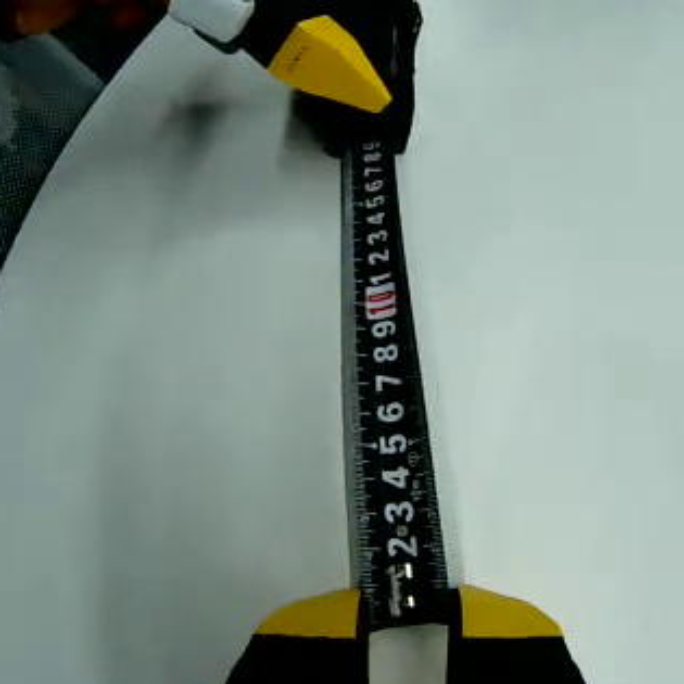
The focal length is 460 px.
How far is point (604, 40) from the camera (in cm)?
25.2
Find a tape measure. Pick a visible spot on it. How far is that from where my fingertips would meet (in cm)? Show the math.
Where the fingertips would meet: pixel (424, 571), depth ≈ 12.5 cm
Tape measure: pixel (394, 502), depth ≈ 11.7 cm
Forward = object depth − fingertip depth = 11.7 − 12.5 = -0.8 cm
Right of the fingertips ≈ -0.9 cm
Down from the fingertips ≈ -2.5 cm
Total distance = √(forward² + right² + down²) = √((-0.8)² + (-0.9)² + (-2.5)²) = 2.8 cm
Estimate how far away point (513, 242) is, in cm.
17.3
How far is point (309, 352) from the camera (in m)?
0.154
